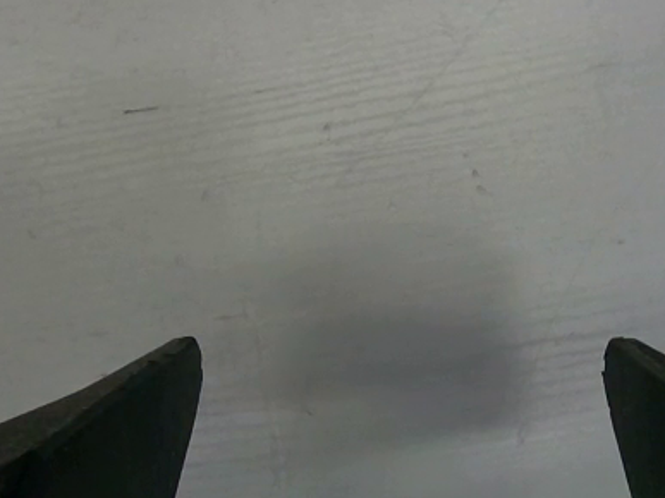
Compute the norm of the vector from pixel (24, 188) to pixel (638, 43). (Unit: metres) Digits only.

0.177

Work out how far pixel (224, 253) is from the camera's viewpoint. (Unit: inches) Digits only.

7.7

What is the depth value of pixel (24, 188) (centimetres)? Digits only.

19.7

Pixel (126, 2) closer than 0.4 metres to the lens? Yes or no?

yes

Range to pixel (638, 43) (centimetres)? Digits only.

18.6

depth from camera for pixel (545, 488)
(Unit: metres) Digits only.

0.195

